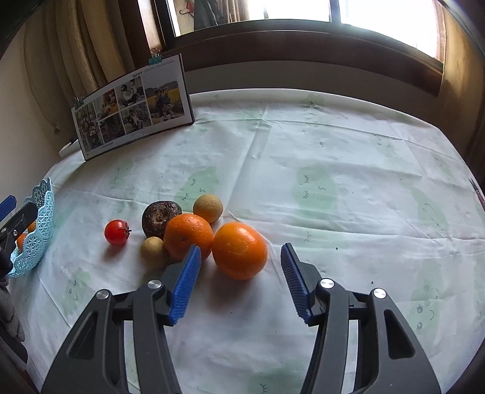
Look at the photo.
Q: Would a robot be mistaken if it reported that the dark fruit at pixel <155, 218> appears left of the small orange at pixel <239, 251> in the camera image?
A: no
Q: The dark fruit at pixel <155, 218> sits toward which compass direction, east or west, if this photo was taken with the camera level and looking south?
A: east
